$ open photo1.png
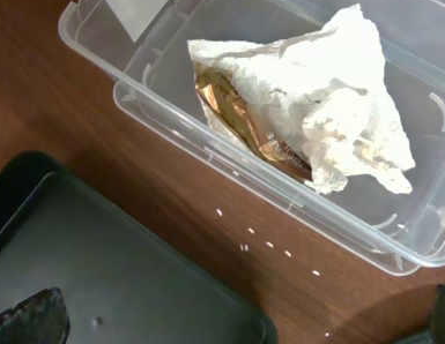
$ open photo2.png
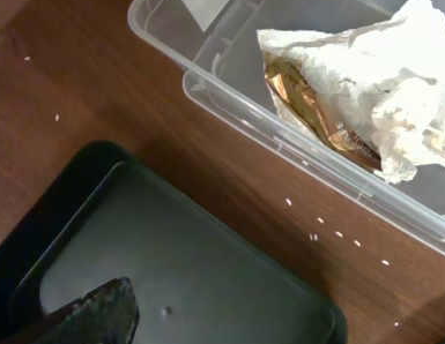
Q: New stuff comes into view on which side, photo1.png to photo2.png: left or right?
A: left
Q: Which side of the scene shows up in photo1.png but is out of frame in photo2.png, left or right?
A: right
